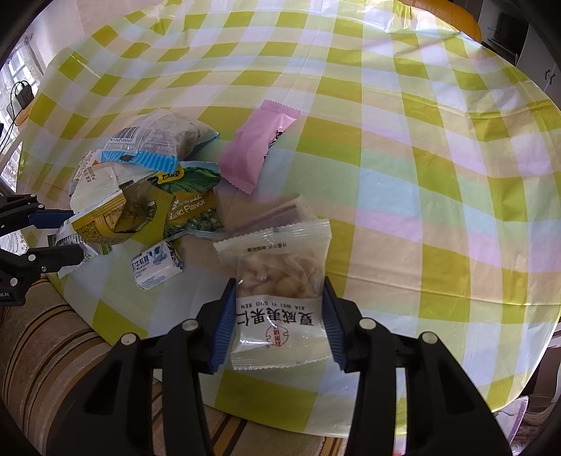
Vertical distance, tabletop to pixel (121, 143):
5 centimetres
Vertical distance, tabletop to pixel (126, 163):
5 centimetres
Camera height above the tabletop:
13 centimetres
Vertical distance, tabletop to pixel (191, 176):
3 centimetres
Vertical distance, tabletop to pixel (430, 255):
0 centimetres
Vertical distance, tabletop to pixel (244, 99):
0 centimetres
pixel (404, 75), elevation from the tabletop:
2 centimetres
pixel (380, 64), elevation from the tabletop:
2 centimetres
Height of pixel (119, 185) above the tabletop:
5 centimetres
